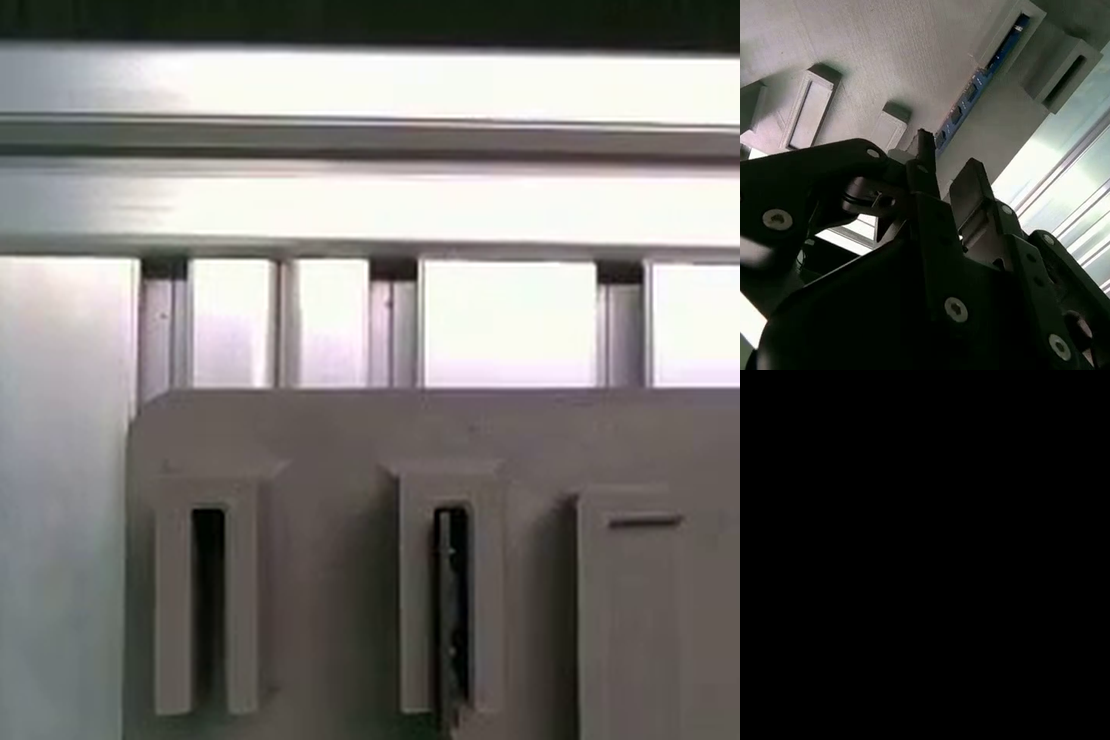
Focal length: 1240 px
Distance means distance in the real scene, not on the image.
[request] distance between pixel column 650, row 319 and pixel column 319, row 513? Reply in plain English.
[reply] Looks like 6.7 cm.
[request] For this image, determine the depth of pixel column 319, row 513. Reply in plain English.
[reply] It's 20.5 cm away.
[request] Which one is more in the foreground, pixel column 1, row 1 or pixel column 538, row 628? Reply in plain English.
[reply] Pixel column 538, row 628.
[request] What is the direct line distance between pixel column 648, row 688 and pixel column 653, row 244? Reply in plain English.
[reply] It's about 7.6 cm.
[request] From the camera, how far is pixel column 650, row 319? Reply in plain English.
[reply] Approximately 21.6 cm.
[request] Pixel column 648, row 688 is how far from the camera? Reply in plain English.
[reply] It's 19.4 cm away.
